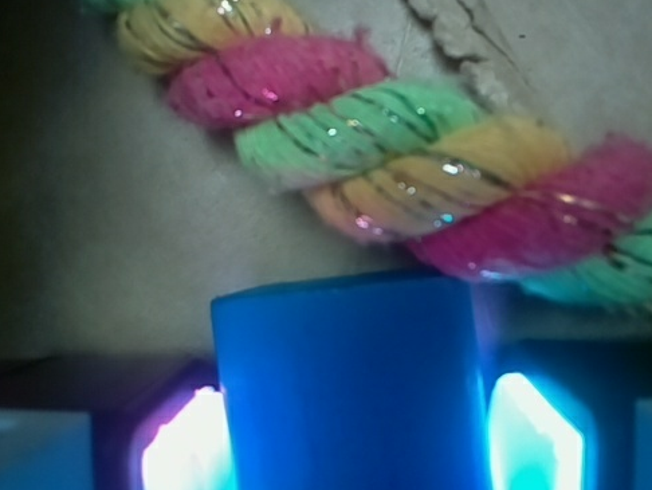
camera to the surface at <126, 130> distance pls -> 6.9 centimeters
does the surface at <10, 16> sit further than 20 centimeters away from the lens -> No
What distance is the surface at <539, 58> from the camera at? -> 6.2 centimeters
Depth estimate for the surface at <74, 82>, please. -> 6.9 centimeters
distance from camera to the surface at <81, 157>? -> 6.9 centimeters
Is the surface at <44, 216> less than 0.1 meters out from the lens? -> Yes
